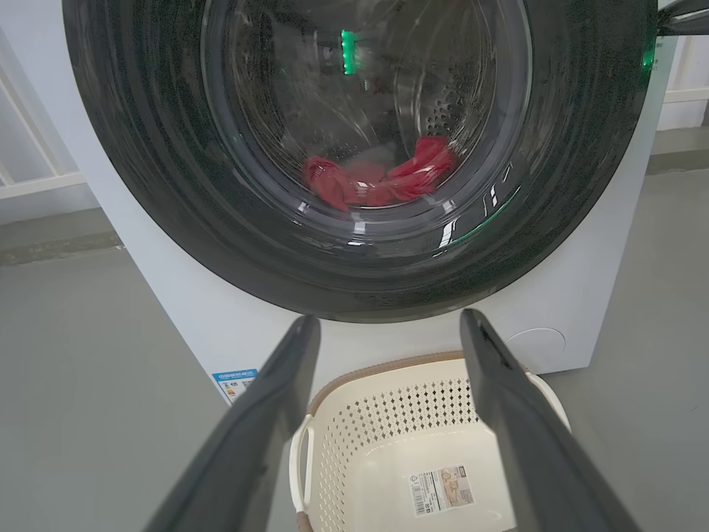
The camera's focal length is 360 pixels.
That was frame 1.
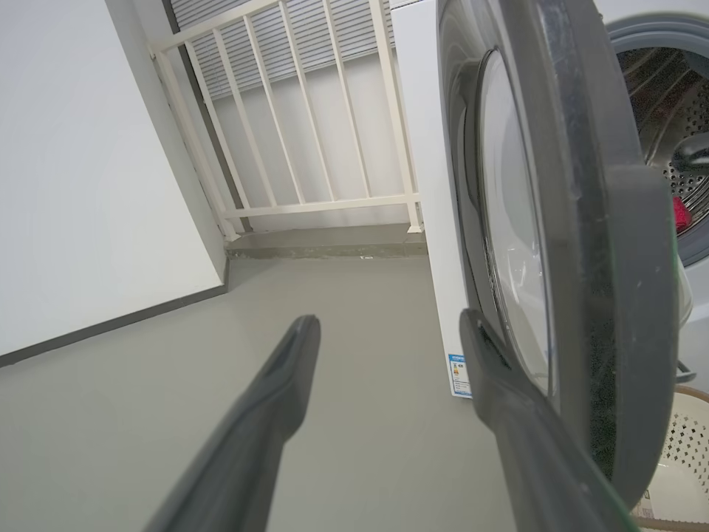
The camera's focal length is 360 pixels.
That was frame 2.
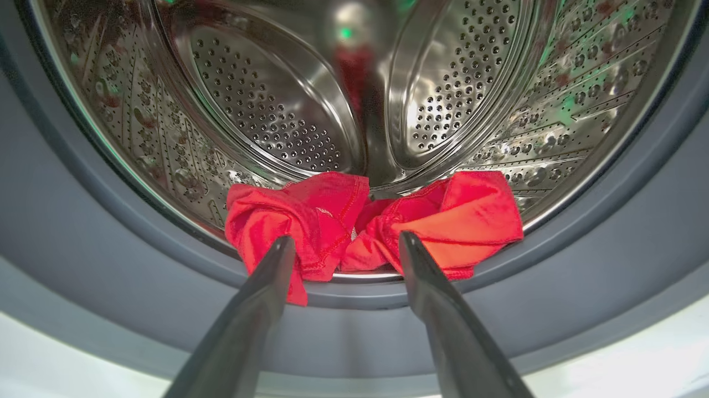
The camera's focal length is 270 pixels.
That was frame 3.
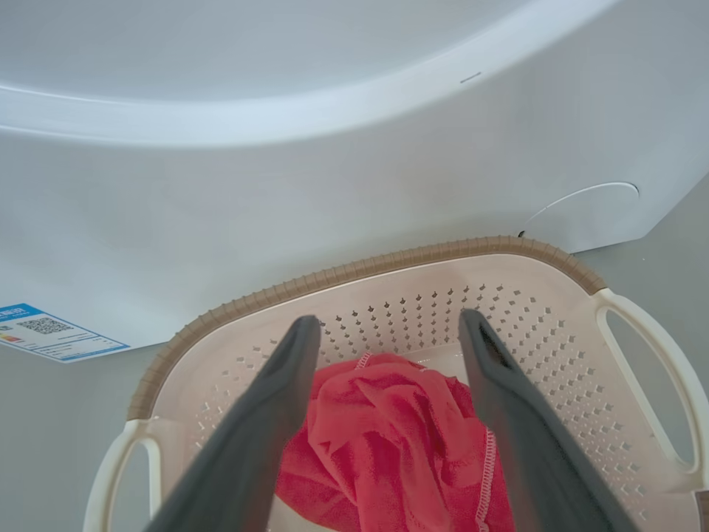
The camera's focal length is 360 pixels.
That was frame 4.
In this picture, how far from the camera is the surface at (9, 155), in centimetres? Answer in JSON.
{"result_cm": 13.6}
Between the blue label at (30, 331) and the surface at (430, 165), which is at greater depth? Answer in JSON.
{"result": "blue label at (30, 331)"}
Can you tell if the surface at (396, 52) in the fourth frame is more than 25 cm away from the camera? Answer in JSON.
{"result": false}
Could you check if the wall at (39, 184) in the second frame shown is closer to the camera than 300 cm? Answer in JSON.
{"result": true}
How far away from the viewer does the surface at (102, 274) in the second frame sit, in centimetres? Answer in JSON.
{"result_cm": 138.8}
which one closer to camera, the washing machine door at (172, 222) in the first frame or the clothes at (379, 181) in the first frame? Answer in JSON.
{"result": "washing machine door"}
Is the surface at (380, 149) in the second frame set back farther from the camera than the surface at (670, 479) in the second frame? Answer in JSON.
{"result": true}
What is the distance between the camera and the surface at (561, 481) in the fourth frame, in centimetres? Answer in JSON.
{"result_cm": 5.6}
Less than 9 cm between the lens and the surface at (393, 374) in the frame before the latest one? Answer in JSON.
{"result": false}
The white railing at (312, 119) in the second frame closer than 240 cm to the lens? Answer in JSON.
{"result": true}
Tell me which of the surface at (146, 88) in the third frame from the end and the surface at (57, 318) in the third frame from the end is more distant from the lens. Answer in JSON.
{"result": "surface at (57, 318) in the third frame from the end"}
